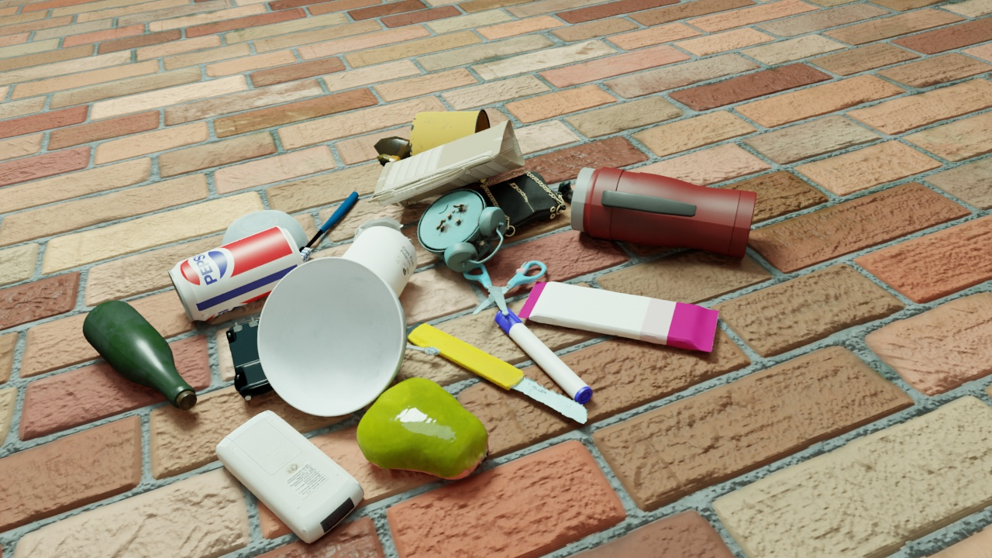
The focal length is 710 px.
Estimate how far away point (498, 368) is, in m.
0.68
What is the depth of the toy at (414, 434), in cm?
60.6
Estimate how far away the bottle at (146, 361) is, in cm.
70.4
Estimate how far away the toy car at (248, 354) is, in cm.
70.9
